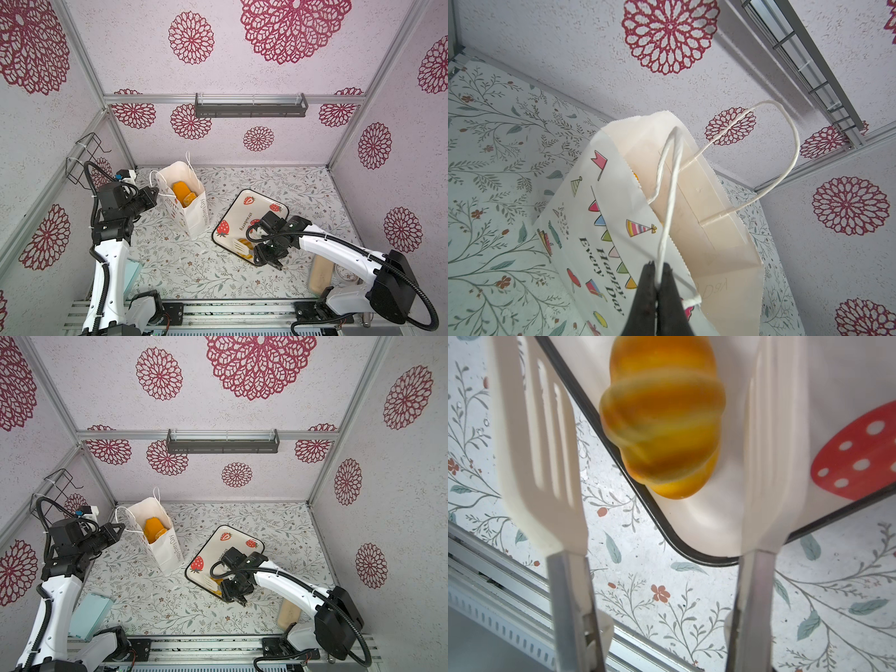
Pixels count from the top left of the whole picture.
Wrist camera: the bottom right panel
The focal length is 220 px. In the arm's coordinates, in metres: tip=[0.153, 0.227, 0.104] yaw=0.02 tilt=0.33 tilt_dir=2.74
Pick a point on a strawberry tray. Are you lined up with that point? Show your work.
Strawberry tray: at (862, 369)
Where the gripper would land: (693, 564)
Offset right in the image ≈ 0.081 m
Offset up in the image ≈ 0.113 m
Image right, in the arm's axes = (cos(yaw), sin(yaw)) = (cos(0.02), sin(0.02)) = (1.000, 0.020)
Image up, in the arm's axes = (-sin(yaw), cos(yaw)) = (-0.020, 1.000)
Move = offset right * image right + offset up * image up = 0.081 * (1.000, 0.020) + 0.113 * (-0.020, 1.000) = (0.079, 0.115) m
Goal = tip + move = (0.153, 0.227) + (0.079, 0.115) = (0.232, 0.342) m
Distance to move = sqrt(0.079^2 + 0.115^2) = 0.140 m
Lined up (within 0.02 m)? 0.140 >= 0.02, so no
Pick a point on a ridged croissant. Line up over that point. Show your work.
Ridged croissant: at (662, 421)
Where the gripper would land: (693, 564)
Offset right in the image ≈ -0.011 m
Offset up in the image ≈ 0.088 m
Image right, in the arm's axes = (cos(yaw), sin(yaw)) = (cos(0.02), sin(0.02)) = (1.000, 0.020)
Image up, in the arm's axes = (-sin(yaw), cos(yaw)) = (-0.020, 1.000)
Move = offset right * image right + offset up * image up = -0.011 * (1.000, 0.020) + 0.088 * (-0.020, 1.000) = (-0.013, 0.088) m
Goal = tip + move = (0.153, 0.227) + (-0.013, 0.088) = (0.140, 0.315) m
Distance to move = sqrt((-0.013)^2 + 0.088^2) = 0.089 m
Lined up before moving (within 0.02 m)? 0.089 >= 0.02, so no
